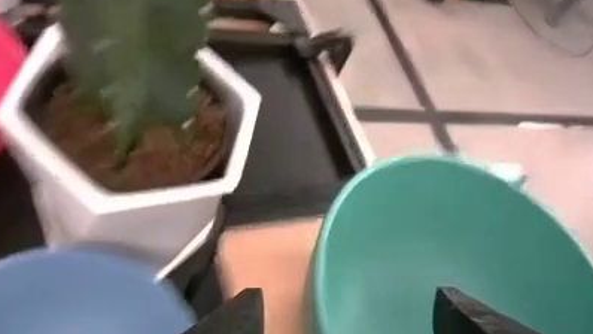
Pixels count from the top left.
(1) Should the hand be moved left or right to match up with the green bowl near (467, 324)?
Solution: Right
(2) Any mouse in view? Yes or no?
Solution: No
